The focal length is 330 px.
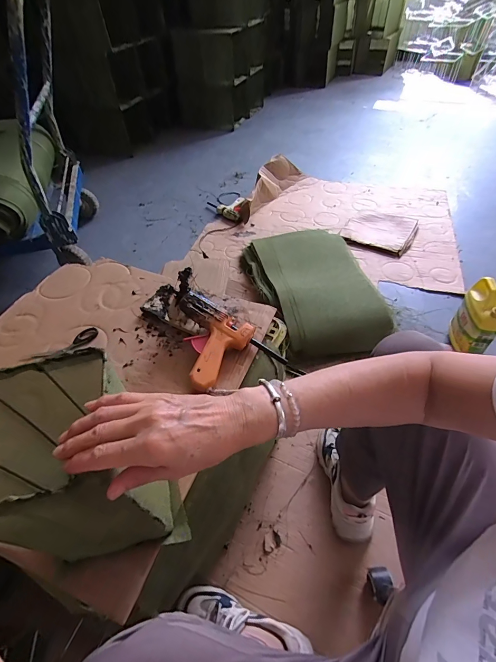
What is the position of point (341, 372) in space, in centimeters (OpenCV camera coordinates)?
(9.7, 4.3, 34.6)

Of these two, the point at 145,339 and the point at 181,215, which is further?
the point at 181,215

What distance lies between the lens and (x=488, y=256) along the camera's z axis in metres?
1.29

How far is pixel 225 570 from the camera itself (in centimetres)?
70.6

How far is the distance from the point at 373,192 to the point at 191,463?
1.76 meters

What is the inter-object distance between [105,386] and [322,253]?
1104 millimetres

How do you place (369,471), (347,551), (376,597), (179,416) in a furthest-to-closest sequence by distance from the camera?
(347,551), (376,597), (369,471), (179,416)

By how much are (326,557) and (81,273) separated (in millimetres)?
861

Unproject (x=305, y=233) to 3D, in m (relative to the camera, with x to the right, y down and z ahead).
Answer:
(0.235, -0.397, 1.358)

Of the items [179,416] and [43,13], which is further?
[43,13]

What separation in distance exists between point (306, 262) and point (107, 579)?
3.494ft

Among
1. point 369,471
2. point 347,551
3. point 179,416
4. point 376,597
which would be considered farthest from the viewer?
point 347,551

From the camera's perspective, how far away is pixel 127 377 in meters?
0.63

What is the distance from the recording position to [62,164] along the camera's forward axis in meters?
1.53

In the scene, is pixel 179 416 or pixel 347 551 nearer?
pixel 179 416

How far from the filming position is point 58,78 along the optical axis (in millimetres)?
1791

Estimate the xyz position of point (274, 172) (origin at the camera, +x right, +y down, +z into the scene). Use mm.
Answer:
(137, -819, 1726)

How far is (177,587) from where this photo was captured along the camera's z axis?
528mm

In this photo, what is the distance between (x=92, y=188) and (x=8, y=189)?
2.420 ft

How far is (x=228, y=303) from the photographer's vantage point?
745mm

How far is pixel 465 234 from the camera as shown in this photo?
1419mm

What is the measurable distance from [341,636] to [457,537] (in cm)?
39.8

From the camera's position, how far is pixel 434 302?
117.2 cm
